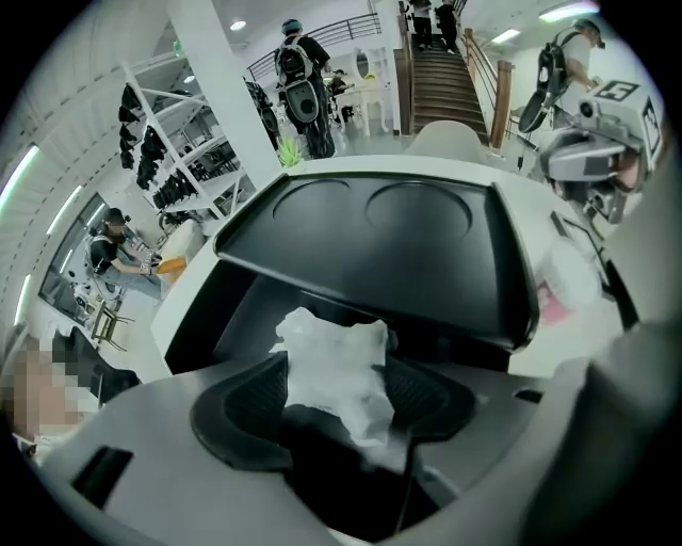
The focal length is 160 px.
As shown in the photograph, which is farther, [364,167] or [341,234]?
[364,167]

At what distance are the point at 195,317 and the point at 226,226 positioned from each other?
96 mm

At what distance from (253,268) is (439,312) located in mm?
123

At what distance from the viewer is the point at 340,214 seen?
12.4cm

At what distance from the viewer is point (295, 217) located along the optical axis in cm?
13.7

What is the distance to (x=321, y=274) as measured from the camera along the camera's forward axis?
0.095m

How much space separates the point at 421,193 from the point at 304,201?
109 millimetres

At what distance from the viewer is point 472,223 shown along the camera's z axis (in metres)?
0.090

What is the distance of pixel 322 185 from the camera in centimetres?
16.2

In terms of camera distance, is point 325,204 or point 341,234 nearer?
point 341,234

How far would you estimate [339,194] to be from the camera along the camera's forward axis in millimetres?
143

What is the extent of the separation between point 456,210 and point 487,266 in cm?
5.2

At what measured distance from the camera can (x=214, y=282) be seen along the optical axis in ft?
0.453

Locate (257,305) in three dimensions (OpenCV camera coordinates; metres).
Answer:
(-0.093, 0.037, 0.168)

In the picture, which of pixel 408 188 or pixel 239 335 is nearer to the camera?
pixel 408 188

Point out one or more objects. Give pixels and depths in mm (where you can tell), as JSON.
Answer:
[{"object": "lid", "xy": [394, 240], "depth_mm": 98}, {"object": "crumpled white wrapping", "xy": [325, 348]}]

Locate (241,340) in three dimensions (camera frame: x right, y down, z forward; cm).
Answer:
(-10.6, 7.3, 14.9)

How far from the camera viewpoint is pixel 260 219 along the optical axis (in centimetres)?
14.9
